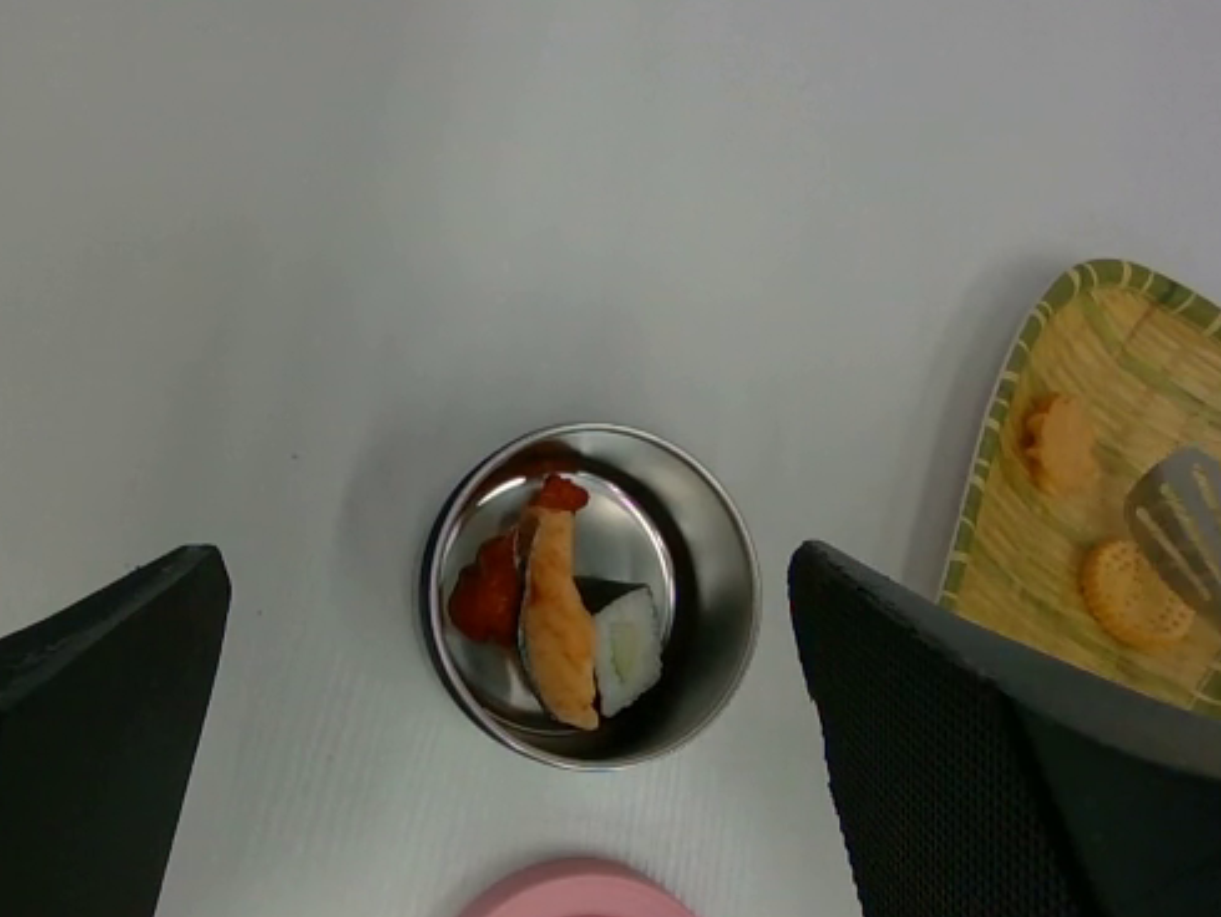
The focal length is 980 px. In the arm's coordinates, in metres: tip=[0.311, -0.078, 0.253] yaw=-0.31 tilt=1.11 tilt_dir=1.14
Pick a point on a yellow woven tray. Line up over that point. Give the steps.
Yellow woven tray: pixel (1164, 367)
Spot straight below the gripper: (370, 625)
Gap right in the image ≈ 0.363 m
Gap up in the image ≈ 0.117 m
Image right, in the arm's axes = (cos(yaw), sin(yaw)) = (cos(-0.31), sin(-0.31)) = (0.952, -0.305)
Image up, in the arm's axes = (-sin(yaw), cos(yaw)) = (0.305, 0.952)
Move = gap right × image right + gap up × image up = 0.363 × (0.952, -0.305) + 0.117 × (0.305, 0.952) = (0.381, 0.001) m
New position = tip + move = (0.311, -0.078) + (0.381, 0.001) = (0.692, -0.077) m
Distance to move = √(0.381² + 0.001²) = 0.381 m
Lined up before the move (within 0.02 m)? 0.381 ≥ 0.02, so no
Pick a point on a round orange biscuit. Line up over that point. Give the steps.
Round orange biscuit: pixel (1132, 601)
Spot straight below the gripper: (370, 625)
Gap right in the image ≈ 0.322 m
Gap up in the image ≈ 0.010 m
Image right, in the arm's axes = (cos(yaw), sin(yaw)) = (cos(-0.31), sin(-0.31)) = (0.952, -0.305)
Image up, in the arm's axes = (-sin(yaw), cos(yaw)) = (0.305, 0.952)
Move = gap right × image right + gap up × image up = 0.322 × (0.952, -0.305) + 0.010 × (0.305, 0.952) = (0.310, -0.089) m
New position = tip + move = (0.311, -0.078) + (0.310, -0.089) = (0.621, -0.167) m
Distance to move = √(0.310² + (-0.089)²) = 0.323 m
Lined up before the move (within 0.02 m)? 0.323 ≥ 0.02, so no
